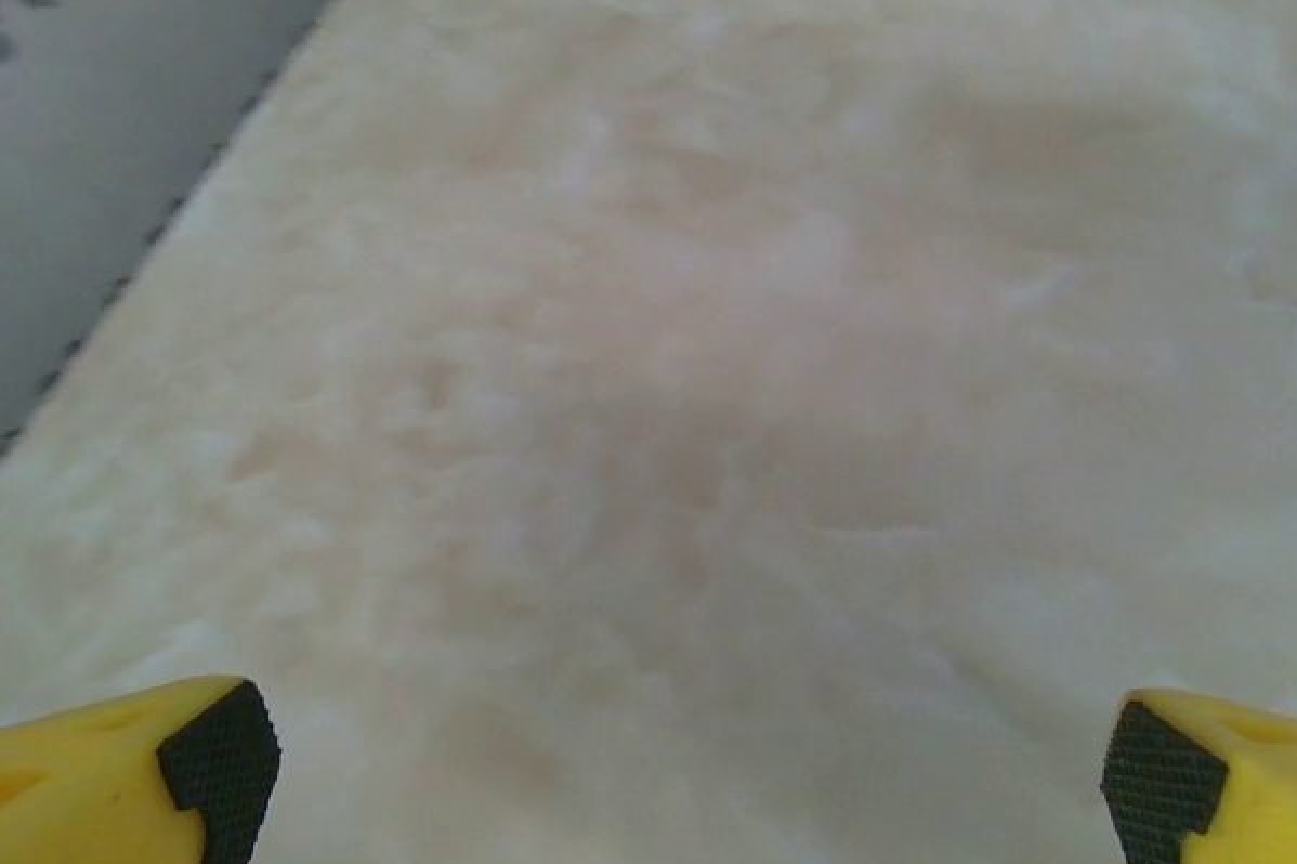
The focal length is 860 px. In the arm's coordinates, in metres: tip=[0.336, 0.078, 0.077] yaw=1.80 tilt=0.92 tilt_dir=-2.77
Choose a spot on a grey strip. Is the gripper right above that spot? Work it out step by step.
Grey strip: pixel (130, 128)
Where the gripper would land: (749, 767)
Gap right in the image ≈ -0.186 m
Gap up in the image ≈ 0.182 m
Image right, in the arm's axes = (cos(yaw), sin(yaw)) = (cos(1.80), sin(1.80)) = (-0.227, 0.974)
Image up, in the arm's axes = (-sin(yaw), cos(yaw)) = (-0.974, -0.227)
Move = gap right * image right + gap up * image up = -0.186 * (-0.227, 0.974) + 0.182 * (-0.974, -0.227) = (-0.135, -0.222) m
Goal = tip + move = (0.336, 0.078) + (-0.135, -0.222) = (0.201, -0.144) m
Distance to move = sqrt((-0.135)^2 + (-0.222)^2) = 0.260 m
Lined up (within 0.02 m)? 0.260 >= 0.02, so no
